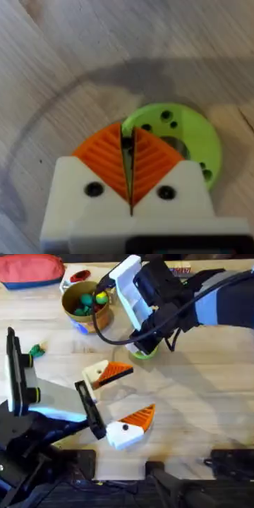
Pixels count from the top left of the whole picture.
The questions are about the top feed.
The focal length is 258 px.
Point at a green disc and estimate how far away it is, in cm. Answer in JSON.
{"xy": [196, 141], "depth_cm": 21.3}
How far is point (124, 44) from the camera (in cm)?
21.1
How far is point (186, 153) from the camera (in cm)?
21.3
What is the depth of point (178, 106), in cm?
21.1
